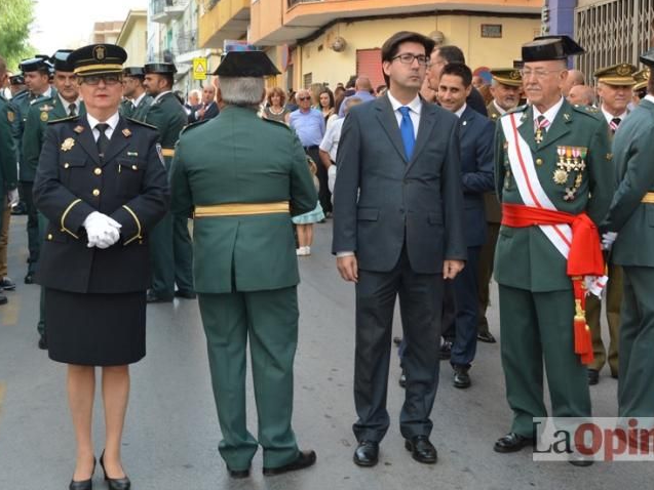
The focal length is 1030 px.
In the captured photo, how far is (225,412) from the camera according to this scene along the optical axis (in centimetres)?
500

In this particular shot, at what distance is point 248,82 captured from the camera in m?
5.00

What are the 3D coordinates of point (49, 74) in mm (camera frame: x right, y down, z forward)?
(-2844, -1754, 10622)

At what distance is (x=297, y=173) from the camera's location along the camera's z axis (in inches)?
200

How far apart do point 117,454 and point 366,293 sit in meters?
1.46

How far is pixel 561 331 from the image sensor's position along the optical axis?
525cm

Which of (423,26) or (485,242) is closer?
(485,242)

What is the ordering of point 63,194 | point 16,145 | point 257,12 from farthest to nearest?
1. point 257,12
2. point 16,145
3. point 63,194

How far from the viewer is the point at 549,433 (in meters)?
5.40

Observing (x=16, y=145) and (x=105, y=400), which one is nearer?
(x=105, y=400)

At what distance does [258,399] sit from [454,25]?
72.5 ft

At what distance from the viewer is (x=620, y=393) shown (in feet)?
18.5

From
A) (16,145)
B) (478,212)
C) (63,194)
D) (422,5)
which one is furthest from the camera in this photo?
(422,5)

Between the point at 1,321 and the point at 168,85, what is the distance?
8.73ft

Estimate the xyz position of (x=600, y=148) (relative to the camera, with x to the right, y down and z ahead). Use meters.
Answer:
(1.39, -0.49, 5.24)

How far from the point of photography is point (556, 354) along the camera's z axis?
5260 millimetres

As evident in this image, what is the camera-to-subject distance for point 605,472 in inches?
201

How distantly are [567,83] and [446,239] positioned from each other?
435cm

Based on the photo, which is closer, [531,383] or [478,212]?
[531,383]

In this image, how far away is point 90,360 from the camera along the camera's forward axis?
4.75 m

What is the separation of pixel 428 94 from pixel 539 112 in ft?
7.20

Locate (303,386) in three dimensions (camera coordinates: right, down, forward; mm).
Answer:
(-155, 937, 6769)

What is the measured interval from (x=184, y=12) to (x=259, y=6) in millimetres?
28853
